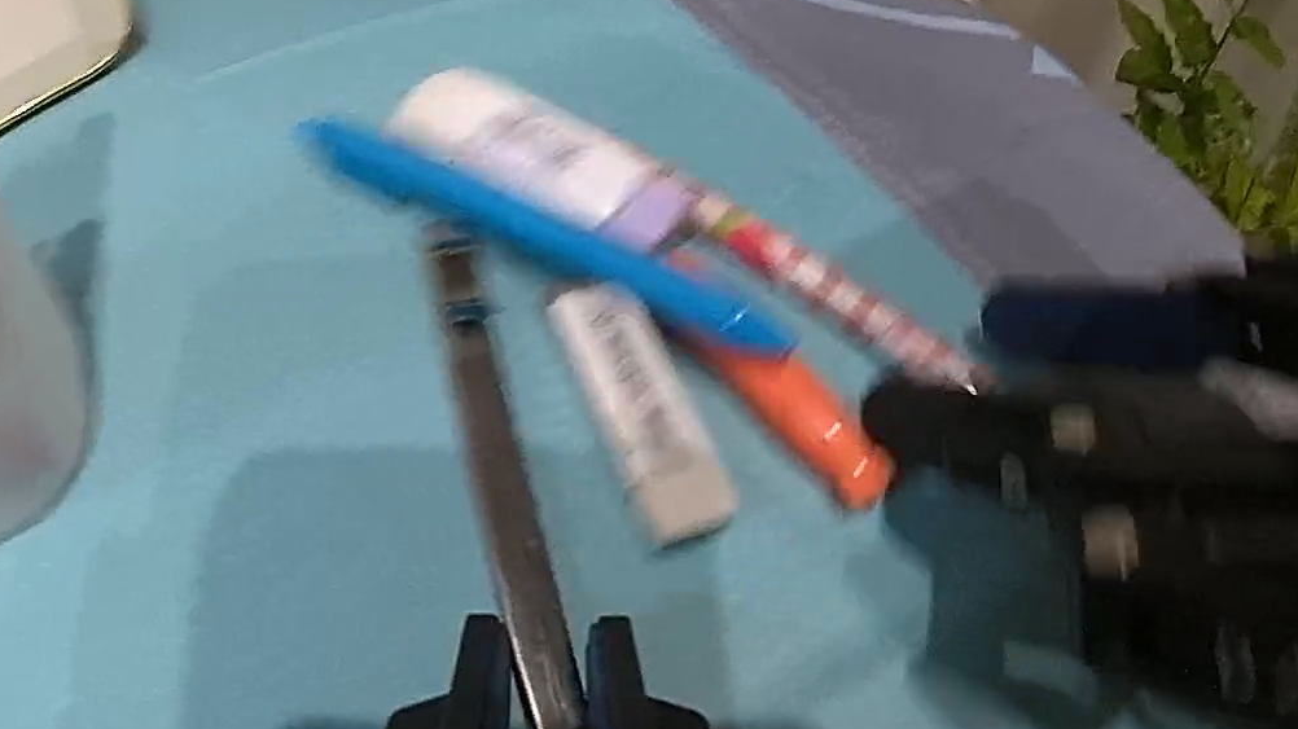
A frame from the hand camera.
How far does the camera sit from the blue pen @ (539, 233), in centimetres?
16.3 centimetres

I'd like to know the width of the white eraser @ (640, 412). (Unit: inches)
0.7 inches

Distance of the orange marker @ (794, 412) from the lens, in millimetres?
144 millimetres

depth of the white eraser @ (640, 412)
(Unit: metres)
0.144 metres

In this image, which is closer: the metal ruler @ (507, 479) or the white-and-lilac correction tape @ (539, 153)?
The metal ruler

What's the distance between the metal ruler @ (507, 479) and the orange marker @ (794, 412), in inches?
2.2 inches

